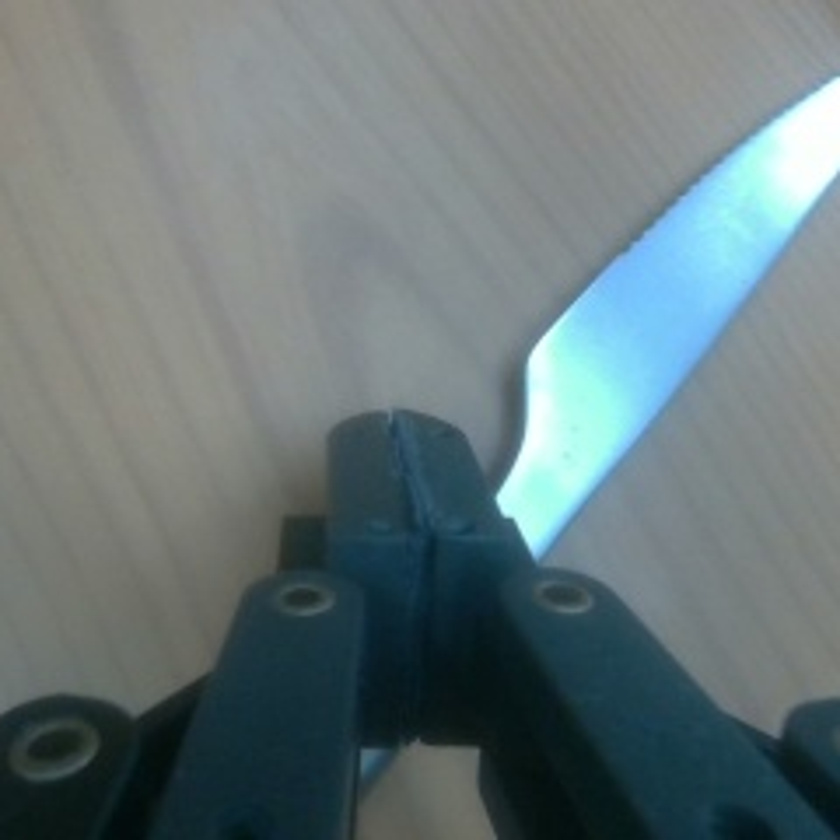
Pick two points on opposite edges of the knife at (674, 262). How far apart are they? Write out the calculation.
Actual size ≈ 2.0 cm
Opposite edges: (640, 235), (733, 309)
Size in pixels = √((733 - 640)² + (309 - 235)²) = 119 px
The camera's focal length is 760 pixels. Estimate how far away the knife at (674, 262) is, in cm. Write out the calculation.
Distance from the camera = focal length × actual size / size in pixels = 760 × 2.0 / 119 = 12.8 cm
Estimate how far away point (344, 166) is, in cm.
12.5
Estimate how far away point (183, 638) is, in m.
0.112
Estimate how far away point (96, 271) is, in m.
0.117
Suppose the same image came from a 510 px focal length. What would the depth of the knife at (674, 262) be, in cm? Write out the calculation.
Distance from the camera = focal length × actual size / size in pixels = 510 × 2.0 / 119 = 8.6 cm
